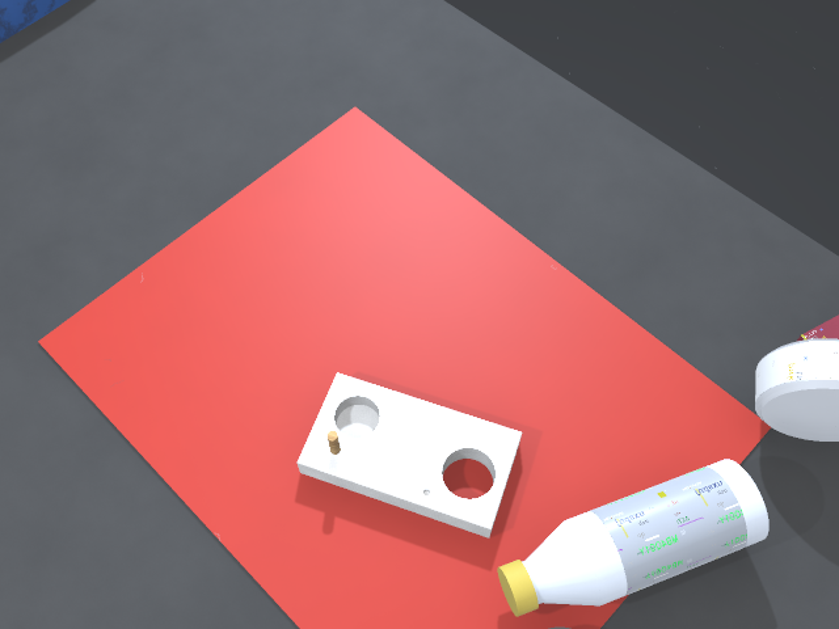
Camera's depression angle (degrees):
60°
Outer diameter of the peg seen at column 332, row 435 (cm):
0.7 centimetres
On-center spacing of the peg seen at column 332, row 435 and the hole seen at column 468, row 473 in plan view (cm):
8.8 centimetres
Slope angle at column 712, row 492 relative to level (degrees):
13°
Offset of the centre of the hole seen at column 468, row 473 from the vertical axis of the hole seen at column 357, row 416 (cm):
8.3 centimetres
